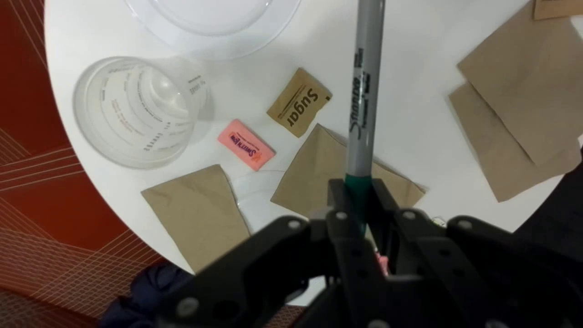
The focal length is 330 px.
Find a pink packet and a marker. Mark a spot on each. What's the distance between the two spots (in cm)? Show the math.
Pink packet: at (237, 138), depth ~ 38.8 cm
Marker: at (365, 130), depth ~ 15.4 cm
Offset in the image plane ~ 10.0 cm
Depth offset = 38.8 - 15.4 = 23.4 cm
Straight-line distance = sqrt(offset in the image plane**2 + depth offset**2) = sqrt(10.0**2 + 23.4**2) = 25.4 cm
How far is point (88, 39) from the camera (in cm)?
33.7
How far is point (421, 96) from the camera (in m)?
0.369
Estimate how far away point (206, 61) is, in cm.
35.3
